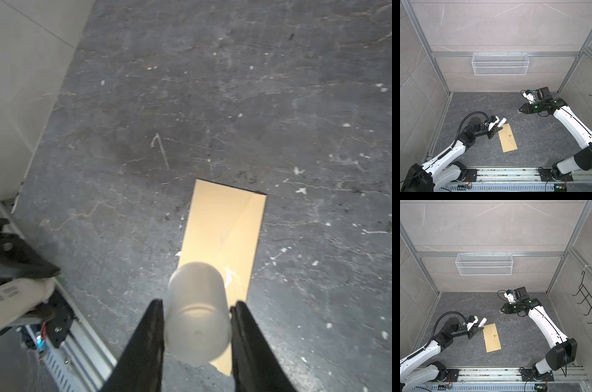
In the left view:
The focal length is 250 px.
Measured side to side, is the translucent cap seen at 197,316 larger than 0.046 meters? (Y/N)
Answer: N
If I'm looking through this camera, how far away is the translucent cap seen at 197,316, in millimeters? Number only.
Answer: 86
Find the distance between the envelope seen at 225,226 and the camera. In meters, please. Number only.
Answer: 0.354
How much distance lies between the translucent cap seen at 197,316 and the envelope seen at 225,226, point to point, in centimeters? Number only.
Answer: 27.2
